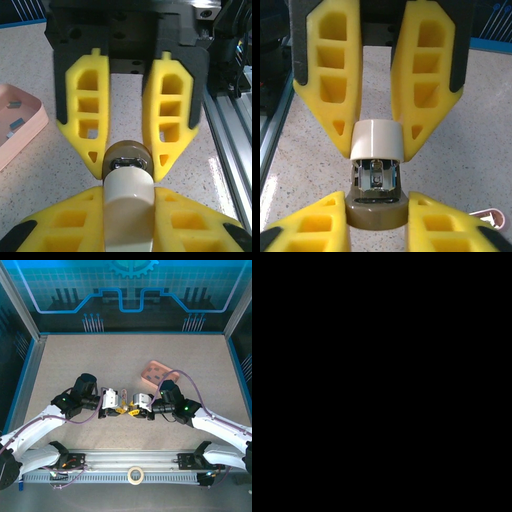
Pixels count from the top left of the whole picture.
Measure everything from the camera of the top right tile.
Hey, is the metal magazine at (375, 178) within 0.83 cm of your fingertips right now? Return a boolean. false
